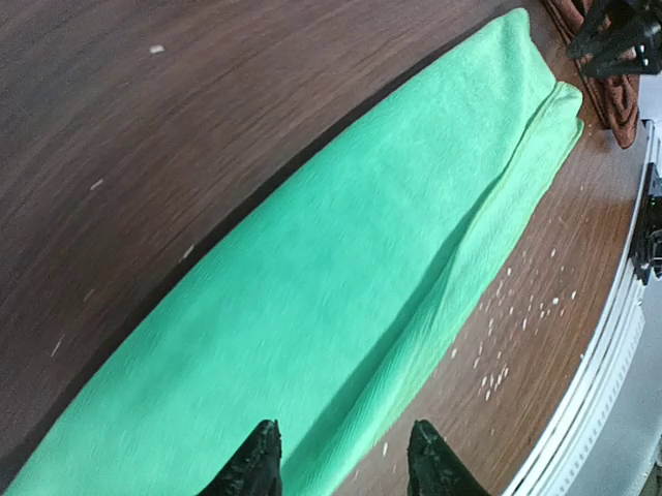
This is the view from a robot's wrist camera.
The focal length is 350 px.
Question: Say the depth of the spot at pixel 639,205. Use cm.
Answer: 35.1

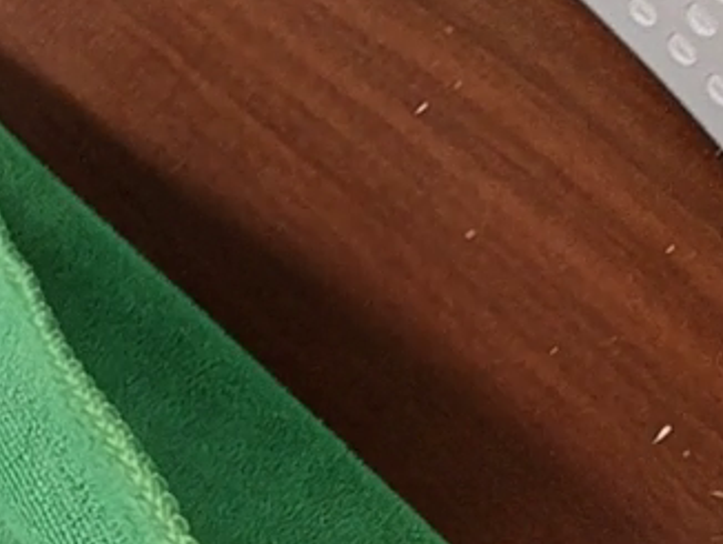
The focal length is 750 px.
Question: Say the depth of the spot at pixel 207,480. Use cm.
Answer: 16.8

